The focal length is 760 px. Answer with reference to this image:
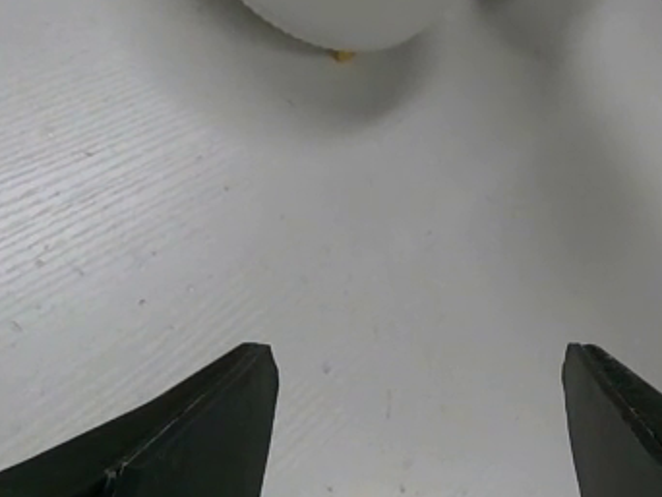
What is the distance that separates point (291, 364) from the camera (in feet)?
1.080

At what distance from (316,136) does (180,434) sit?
0.286 m

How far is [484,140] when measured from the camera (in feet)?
1.412

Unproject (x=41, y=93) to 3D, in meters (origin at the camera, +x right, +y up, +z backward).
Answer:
(-0.112, 0.061, -0.319)

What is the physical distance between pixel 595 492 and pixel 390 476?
23.0 centimetres

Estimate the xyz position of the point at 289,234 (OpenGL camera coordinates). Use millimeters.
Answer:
(-18, 6, -350)

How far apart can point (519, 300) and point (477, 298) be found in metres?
0.030

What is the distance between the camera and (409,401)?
0.350 metres

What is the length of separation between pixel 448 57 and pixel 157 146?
0.187 meters

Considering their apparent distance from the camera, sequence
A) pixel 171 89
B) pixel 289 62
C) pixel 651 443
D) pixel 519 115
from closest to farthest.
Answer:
pixel 651 443 < pixel 171 89 < pixel 289 62 < pixel 519 115

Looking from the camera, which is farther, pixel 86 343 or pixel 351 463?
pixel 351 463

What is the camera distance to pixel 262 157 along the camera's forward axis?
0.357 meters

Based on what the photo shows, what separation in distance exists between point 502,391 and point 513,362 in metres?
0.018

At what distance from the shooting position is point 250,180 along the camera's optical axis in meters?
0.350

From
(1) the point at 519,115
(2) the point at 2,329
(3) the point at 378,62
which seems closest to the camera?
(2) the point at 2,329

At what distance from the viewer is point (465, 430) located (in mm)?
359

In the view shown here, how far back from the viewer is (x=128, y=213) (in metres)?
0.319

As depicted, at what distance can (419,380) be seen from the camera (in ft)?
1.166

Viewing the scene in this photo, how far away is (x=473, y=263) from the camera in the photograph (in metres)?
0.395

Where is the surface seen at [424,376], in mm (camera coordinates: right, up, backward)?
(45, -61, -358)

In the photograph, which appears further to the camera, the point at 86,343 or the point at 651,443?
the point at 86,343

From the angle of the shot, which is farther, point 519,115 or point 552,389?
point 519,115

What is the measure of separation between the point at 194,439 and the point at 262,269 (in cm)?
23.4
